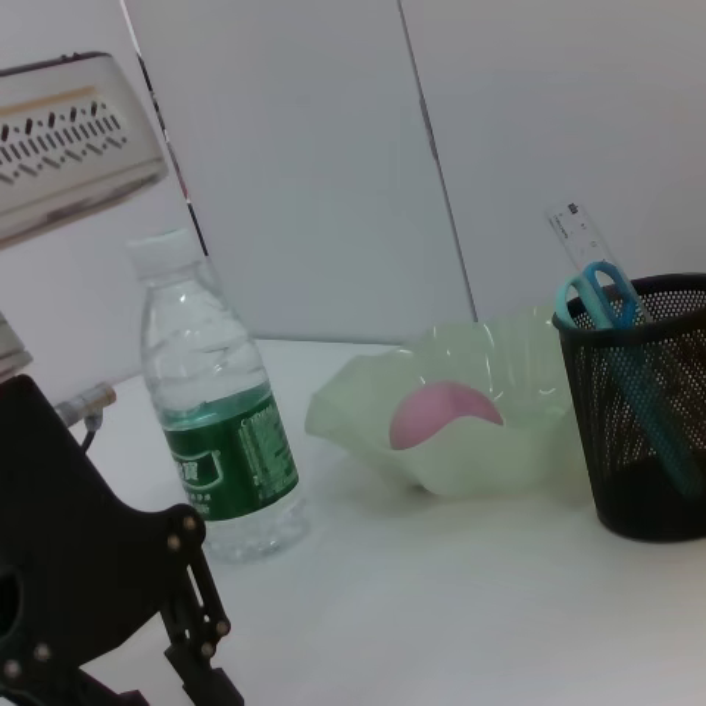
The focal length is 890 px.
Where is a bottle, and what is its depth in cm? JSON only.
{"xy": [203, 371], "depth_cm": 45.9}
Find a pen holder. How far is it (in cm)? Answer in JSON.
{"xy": [668, 371], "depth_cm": 38.4}
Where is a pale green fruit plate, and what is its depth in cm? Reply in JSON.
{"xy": [508, 356], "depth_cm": 63.3}
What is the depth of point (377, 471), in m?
0.523
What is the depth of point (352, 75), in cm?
75.0
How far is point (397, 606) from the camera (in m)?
0.412
